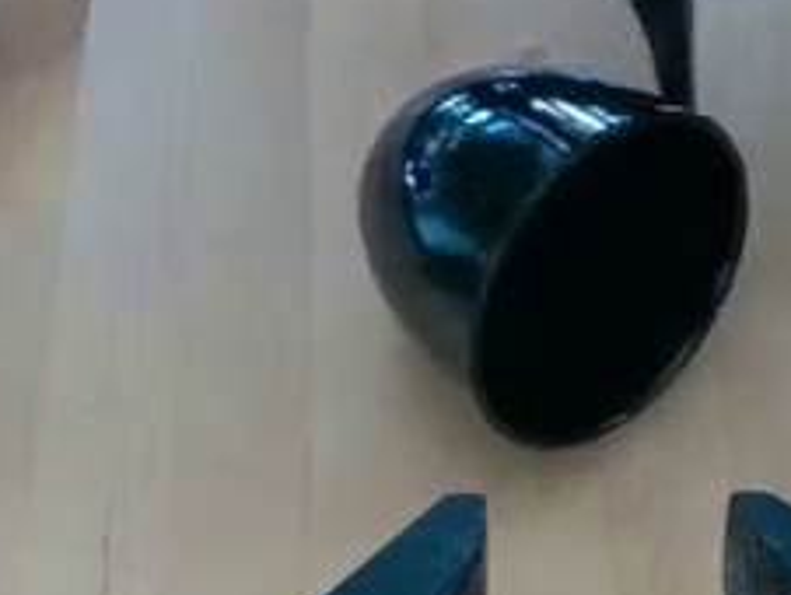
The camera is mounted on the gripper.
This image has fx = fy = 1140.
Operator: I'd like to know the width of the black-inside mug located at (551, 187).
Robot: ~121 millimeters
